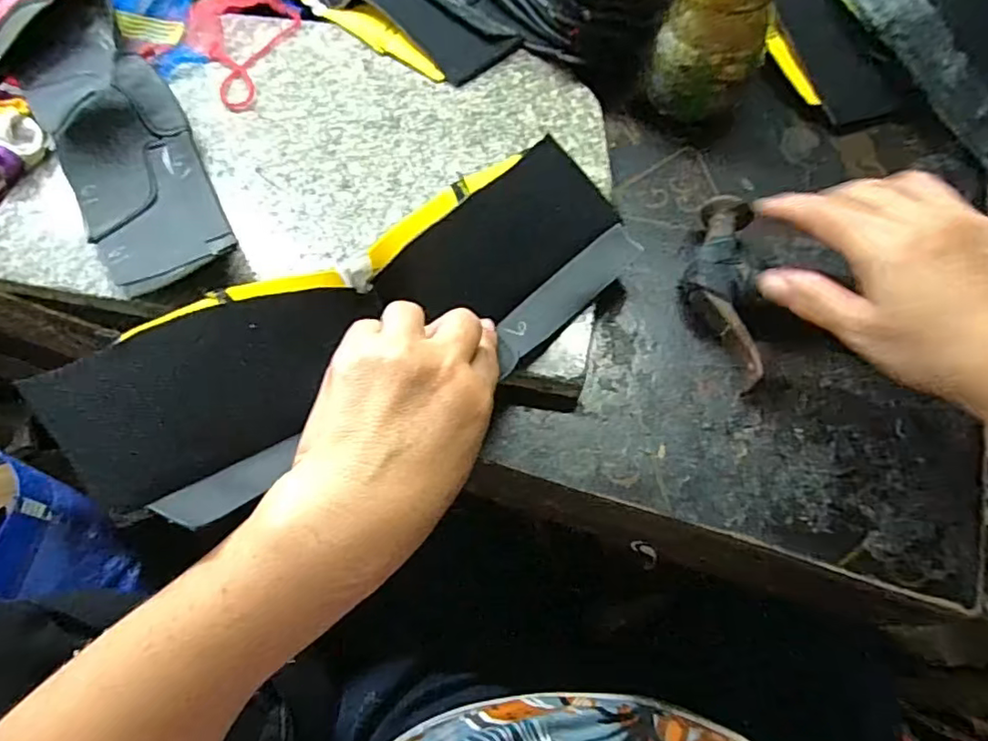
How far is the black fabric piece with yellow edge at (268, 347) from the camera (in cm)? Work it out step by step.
Endpoints: (74, 477), (614, 205)
Actual size ≈ 31.5 cm
Apparent size = sqrt((614 - 74)^2 + (477 - 205)^2) = 605 px
Focal length ≈ 580 px
Depth = focal length * actual size / apparent size = 580 * 31.5 / 605 = 30.2 cm
